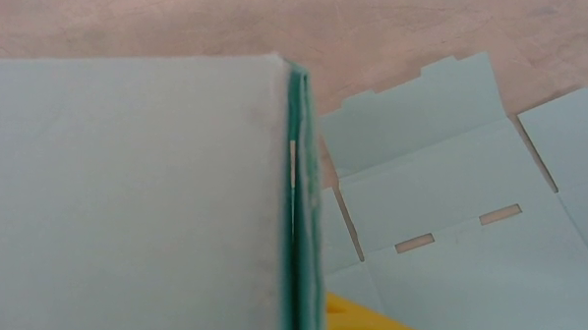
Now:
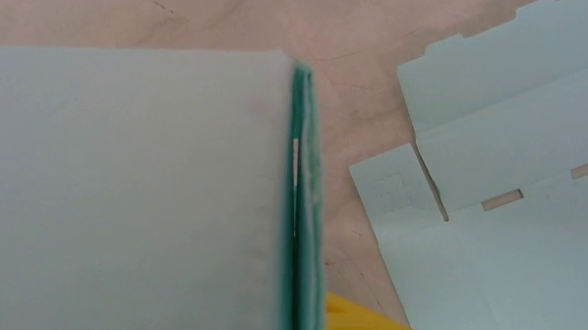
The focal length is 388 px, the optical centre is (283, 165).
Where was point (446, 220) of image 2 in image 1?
[362, 260]
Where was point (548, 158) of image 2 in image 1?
[459, 204]
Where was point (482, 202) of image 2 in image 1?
[396, 245]
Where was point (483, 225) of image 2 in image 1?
[395, 266]
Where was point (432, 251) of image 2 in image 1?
[347, 290]
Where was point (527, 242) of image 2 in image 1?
[436, 285]
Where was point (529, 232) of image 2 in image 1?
[438, 275]
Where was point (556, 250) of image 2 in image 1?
[462, 295]
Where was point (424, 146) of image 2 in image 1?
[347, 190]
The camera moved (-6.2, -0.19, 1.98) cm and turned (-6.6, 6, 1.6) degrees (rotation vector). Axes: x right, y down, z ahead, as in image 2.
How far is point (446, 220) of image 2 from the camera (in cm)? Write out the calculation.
Same point in image 1: (362, 260)
Lens distortion: small
With the camera's turn undone = (362, 260) rotated by (6.6, -6, -1.6) degrees = (321, 211)
Disparity in x = 321 − 446 = -125 px
Pixels from centre = 321 − 283 = 38 px
Depth = (focal length × move right − pixels from centre × move ahead) / disparity = (388 × (-6.2) − 38 × 1.98) / (-125) = (-2405.6 − 75.24) / (-125) = -2480.84 / (-125) = 19.8 cm
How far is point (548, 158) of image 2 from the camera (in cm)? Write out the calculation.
Same point in image 1: (459, 204)
Lens distortion: small
With the camera's turn undone = (459, 204) rotated by (6.6, -6, -1.6) degrees = (412, 154)
Disparity in x = 412 − 548 = -136 px
Pixels from centre = 412 − 283 = 129 px
Depth = (focal length × move right − pixels from centre × move ahead) / disparity = (388 × (-6.2) − 129 × 1.98) / (-136) = (-2405.6 − 255.42) / (-136) = -2661.02 / (-136) = 19.6 cm
